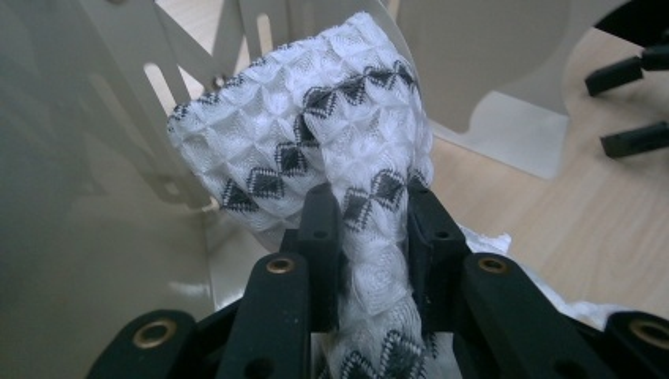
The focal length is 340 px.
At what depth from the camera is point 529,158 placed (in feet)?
0.919

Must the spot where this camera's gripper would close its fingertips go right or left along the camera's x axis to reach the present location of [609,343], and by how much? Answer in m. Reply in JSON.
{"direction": "right", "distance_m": 0.037}

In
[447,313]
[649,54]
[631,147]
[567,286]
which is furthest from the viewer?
[649,54]

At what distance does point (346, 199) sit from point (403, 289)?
0.026 m

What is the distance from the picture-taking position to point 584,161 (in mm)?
280

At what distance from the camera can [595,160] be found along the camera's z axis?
0.922ft

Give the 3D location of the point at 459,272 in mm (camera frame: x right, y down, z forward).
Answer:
(27, 18, 74)

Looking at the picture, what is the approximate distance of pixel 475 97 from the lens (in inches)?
10.29

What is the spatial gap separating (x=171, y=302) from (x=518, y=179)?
0.839 ft

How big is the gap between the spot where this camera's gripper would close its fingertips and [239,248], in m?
0.141

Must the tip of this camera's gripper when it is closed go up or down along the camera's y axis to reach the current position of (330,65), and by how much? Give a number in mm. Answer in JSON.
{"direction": "up", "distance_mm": 43}

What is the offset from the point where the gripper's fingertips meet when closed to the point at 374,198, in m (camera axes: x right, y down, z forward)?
(0.001, -0.005, -0.026)

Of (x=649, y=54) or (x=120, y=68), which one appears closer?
(x=120, y=68)

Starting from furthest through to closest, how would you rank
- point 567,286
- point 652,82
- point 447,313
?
point 652,82 > point 567,286 > point 447,313

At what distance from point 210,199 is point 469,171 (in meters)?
0.199

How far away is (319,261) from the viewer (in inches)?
2.92

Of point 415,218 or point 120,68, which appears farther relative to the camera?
point 120,68

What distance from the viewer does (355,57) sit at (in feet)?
0.321

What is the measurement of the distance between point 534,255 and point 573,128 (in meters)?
0.143

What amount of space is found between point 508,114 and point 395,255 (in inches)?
11.05

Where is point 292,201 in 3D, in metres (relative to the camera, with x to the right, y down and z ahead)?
(-0.012, 0.003, 0.099)

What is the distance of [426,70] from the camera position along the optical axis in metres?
0.263

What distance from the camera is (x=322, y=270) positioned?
75mm

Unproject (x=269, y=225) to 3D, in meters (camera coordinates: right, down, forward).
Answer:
(-0.020, 0.011, 0.104)

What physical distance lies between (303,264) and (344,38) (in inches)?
2.74

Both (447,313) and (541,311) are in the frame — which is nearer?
(541,311)

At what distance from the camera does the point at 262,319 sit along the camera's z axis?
0.055m
